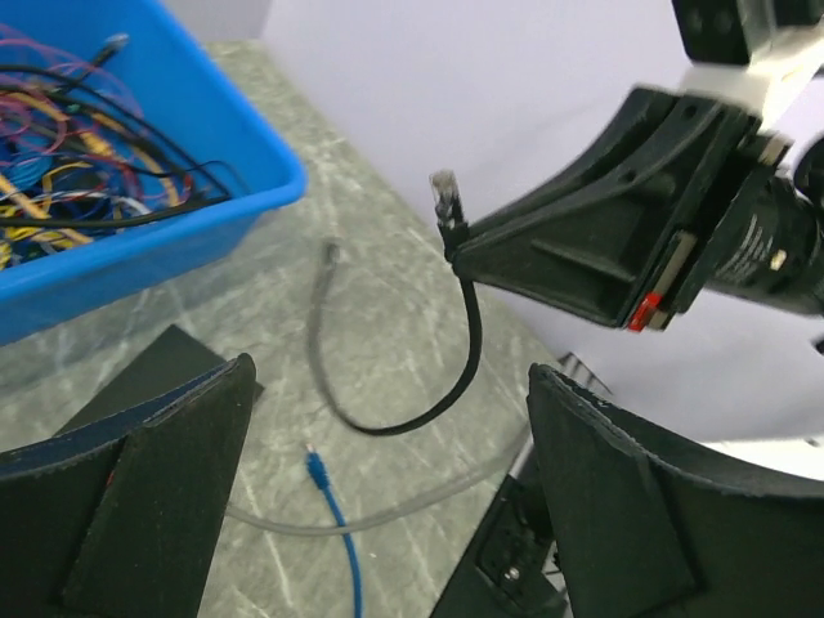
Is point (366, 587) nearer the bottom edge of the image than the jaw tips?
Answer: Yes.
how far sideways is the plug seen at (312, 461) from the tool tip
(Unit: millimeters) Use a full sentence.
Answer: Centering the tool tip on the plug seen at (312, 461) calls for a sideways translation of 85 mm to the left.
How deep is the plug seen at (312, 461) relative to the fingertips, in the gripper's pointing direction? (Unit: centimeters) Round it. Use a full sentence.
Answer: Projected onto the approach axis, the distance from the fingertips to the plug seen at (312, 461) comes to 10 cm.
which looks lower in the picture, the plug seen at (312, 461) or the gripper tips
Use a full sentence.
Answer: The plug seen at (312, 461) is lower in the picture.
